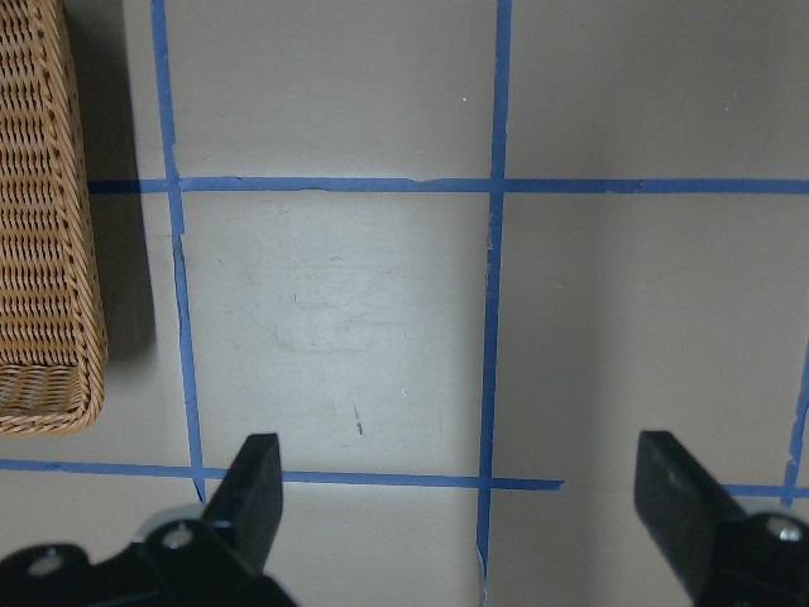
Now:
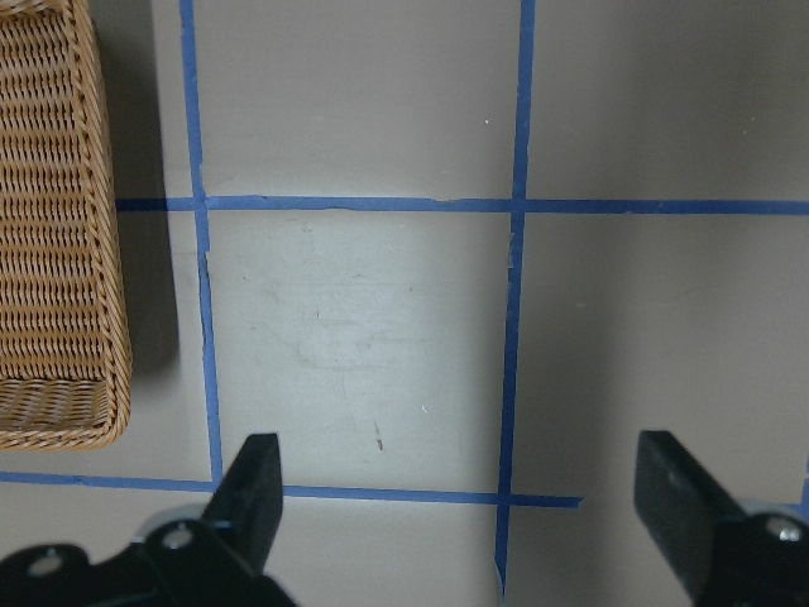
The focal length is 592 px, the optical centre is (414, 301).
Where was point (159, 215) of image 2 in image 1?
[133, 197]
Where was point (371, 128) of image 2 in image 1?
[346, 107]
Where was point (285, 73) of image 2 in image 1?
[257, 51]
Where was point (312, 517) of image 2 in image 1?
[293, 502]
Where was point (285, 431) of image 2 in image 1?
[264, 416]
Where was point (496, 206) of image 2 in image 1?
[474, 186]
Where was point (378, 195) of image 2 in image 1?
[355, 175]
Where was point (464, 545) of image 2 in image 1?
[446, 529]
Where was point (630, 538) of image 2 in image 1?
[611, 520]
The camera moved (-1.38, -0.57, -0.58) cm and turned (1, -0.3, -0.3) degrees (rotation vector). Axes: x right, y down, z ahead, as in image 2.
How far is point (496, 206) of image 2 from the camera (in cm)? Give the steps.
Match in image 1: (474, 186)
Lens distortion: small
With the camera's turn undone = (474, 186) rotated by (-1, 0.3, 0.3) degrees = (478, 197)
Shift in x = 478 - 496 = -18 px
Pixels from centre = 478 - 414 = 64 px
Depth = (focal length * move right - pixels from centre * move ahead) / shift = (592 * (-1.38) - 64 * (-0.58)) / (-18) = (-816.96 - (-37.12)) / (-18) = -779.84 / (-18) = 43.3 cm
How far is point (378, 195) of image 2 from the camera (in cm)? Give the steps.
Match in image 1: (355, 175)
Lens distortion: small
With the camera's turn undone = (355, 175) rotated by (-1, 0.3, 0.3) degrees = (359, 186)
Shift in x = 359 - 378 = -19 px
Pixels from centre = 359 - 414 = -55 px
Depth = (focal length * move right - pixels from centre * move ahead) / shift = (592 * (-1.38) - (-55) * (-0.58)) / (-19) = (-816.96 - 31.9) / (-19) = -848.86 / (-19) = 44.7 cm
